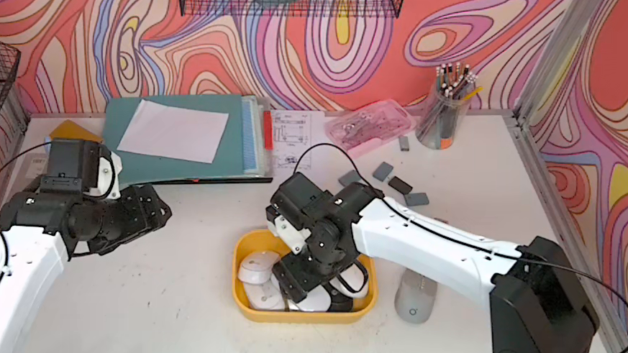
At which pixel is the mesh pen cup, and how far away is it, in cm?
(438, 127), 114.5 cm
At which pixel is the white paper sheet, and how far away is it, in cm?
(162, 130), 116.6 cm
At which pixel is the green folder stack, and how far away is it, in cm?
(244, 152), 112.4 cm
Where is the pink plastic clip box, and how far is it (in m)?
(362, 128), 1.195 m
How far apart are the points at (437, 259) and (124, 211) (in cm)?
40.5
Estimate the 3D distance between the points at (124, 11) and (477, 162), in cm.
81.1
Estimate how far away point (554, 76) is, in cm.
115.5
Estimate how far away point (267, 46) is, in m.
1.13
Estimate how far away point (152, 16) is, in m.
1.07
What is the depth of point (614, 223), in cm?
97.0
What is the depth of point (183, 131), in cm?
115.3
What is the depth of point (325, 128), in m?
1.20
